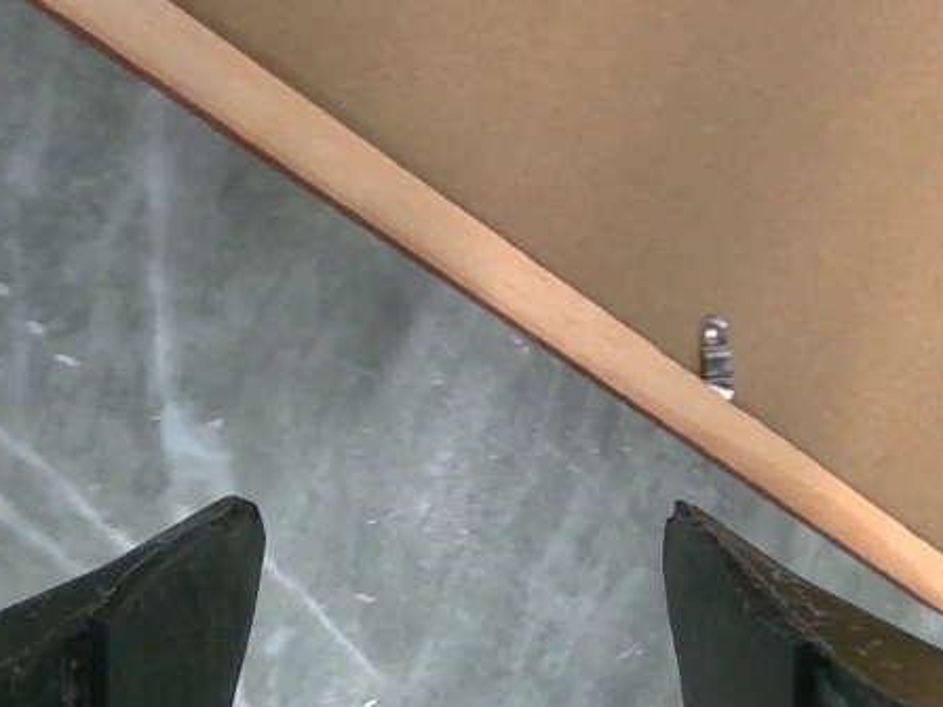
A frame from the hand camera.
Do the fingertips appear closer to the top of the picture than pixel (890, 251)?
no

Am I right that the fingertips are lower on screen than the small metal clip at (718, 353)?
yes

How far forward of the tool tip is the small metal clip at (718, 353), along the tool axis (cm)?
8

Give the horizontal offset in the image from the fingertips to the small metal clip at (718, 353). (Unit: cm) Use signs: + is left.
-6

